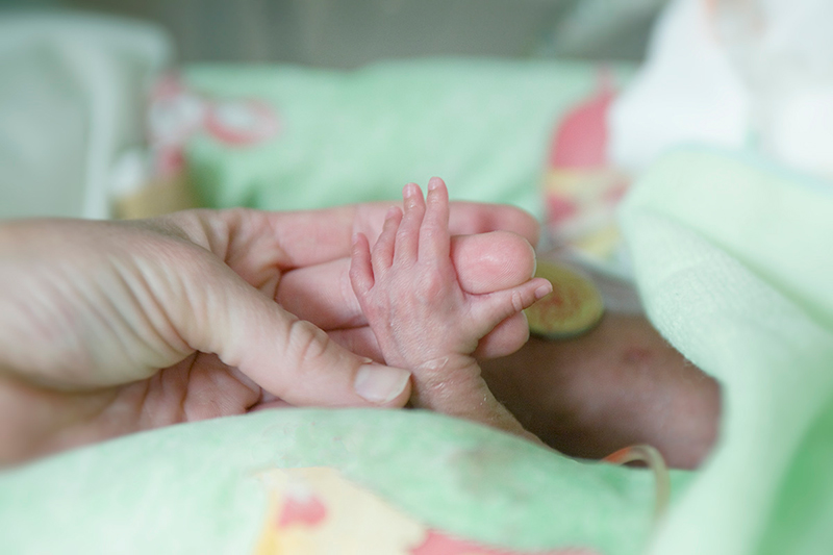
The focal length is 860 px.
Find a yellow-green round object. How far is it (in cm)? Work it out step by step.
Position in the image: (564, 304)
Opposite edges: (553, 338), (575, 271)
Span in the image = √((575 - 553)² + (338 - 271)²) = 71 px
Physical span ≈ 1.8 cm
Depth = focal length · physical span / span in the image = 860 · 1.8 / 71 = 21.8 cm
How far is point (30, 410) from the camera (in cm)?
14.2
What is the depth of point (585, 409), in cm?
18.4
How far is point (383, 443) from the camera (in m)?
0.161
